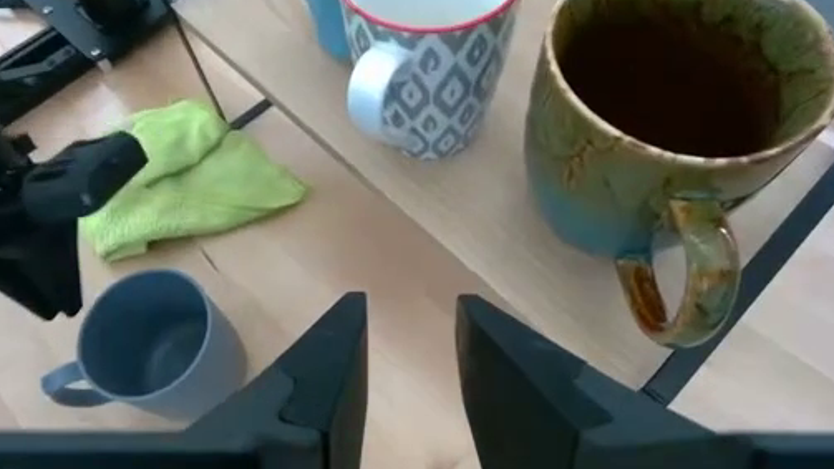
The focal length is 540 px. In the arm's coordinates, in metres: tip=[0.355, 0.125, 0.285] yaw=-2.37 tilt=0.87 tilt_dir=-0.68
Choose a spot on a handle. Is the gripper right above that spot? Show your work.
Handle: pixel (712, 256)
Going straight down, the gripper lands at: (446, 457)
Error right in the image: about 0.088 m
Error up in the image: about 0.034 m
Image right, in the arm's axes = (cos(yaw), sin(yaw)) = (cos(-2.37), sin(-2.37)) = (-0.717, -0.697)
Image up, in the arm's axes = (-sin(yaw), cos(yaw)) = (0.697, -0.717)
Move = error right * image right + error up * image up = 0.088 * (-0.717, -0.697) + 0.034 * (0.697, -0.717) = (-0.039, -0.086) m
Target = tip + move = (0.355, 0.125) + (-0.039, -0.086) = (0.316, 0.039) m
Length of the move = sqrt((-0.039)^2 + (-0.086)^2) = 0.094 m
Lined up (within 0.02 m)? 0.094 >= 0.02, so no
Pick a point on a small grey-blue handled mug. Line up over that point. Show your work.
Small grey-blue handled mug: pixel (160, 362)
Going straight down, the gripper lands at: (446, 457)
Error right in the image: about -0.215 m
Error up in the image: about 0.070 m
Image right, in the arm's axes = (cos(yaw), sin(yaw)) = (cos(-2.37), sin(-2.37)) = (-0.717, -0.697)
Image up, in the arm's axes = (-sin(yaw), cos(yaw)) = (0.697, -0.717)
Move = error right * image right + error up * image up = -0.215 * (-0.717, -0.697) + 0.070 * (0.697, -0.717) = (0.203, 0.100) m
Target = tip + move = (0.355, 0.125) + (0.203, 0.100) = (0.558, 0.225) m
Length of the move = sqrt(0.203^2 + 0.100^2) = 0.226 m
Lined up already (within 0.02 m)? 0.226 >= 0.02, so no
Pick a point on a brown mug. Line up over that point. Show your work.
Brown mug: pixel (687, 93)
Going straight down, the gripper lands at: (446, 457)
Error right in the image: about 0.115 m
Error up in the image: about 0.124 m
Image right, in the arm's axes = (cos(yaw), sin(yaw)) = (cos(-2.37), sin(-2.37)) = (-0.717, -0.697)
Image up, in the arm's axes = (-sin(yaw), cos(yaw)) = (0.697, -0.717)
Move = error right * image right + error up * image up = 0.115 * (-0.717, -0.697) + 0.124 * (0.697, -0.717) = (0.004, -0.169) m
Target = tip + move = (0.355, 0.125) + (0.004, -0.169) = (0.359, -0.044) m
Length of the move = sqrt(0.004^2 + (-0.169)^2) = 0.169 m
Lined up already (within 0.02 m)? 0.169 >= 0.02, so no
